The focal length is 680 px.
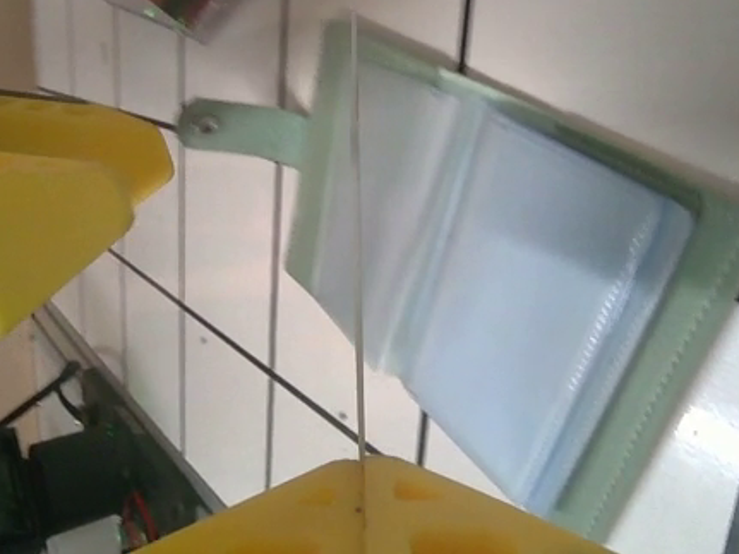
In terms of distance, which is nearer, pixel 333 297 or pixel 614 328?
pixel 614 328

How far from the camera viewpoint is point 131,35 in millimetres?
393

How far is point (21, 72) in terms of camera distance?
62.0 cm

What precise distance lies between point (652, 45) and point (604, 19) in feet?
0.048

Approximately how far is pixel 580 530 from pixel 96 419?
43.0cm

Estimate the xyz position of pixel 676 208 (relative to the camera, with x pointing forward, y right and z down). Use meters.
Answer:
(0.150, 0.068, -0.015)

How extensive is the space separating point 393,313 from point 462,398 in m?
0.038

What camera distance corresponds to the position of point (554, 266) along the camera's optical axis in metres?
0.176

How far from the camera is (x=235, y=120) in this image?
0.871 ft

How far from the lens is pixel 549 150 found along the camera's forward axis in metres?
0.173

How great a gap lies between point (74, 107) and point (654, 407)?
6.72 inches

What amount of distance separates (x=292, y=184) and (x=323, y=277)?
0.043 metres

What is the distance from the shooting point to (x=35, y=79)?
57.9 centimetres

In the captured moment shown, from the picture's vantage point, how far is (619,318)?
164mm

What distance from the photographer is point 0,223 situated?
126 millimetres

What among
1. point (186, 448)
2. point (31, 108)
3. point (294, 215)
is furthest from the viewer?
point (186, 448)

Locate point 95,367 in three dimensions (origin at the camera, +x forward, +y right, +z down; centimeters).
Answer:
(53.1, -21.7, 7.2)

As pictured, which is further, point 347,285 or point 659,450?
point 347,285

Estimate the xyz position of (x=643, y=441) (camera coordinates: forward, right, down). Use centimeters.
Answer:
(16.6, 6.6, 3.9)

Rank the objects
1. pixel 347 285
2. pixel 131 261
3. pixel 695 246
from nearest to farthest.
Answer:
pixel 695 246 → pixel 347 285 → pixel 131 261

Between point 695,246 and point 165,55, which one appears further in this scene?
point 165,55

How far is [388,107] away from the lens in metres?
0.219

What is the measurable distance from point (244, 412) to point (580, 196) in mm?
226
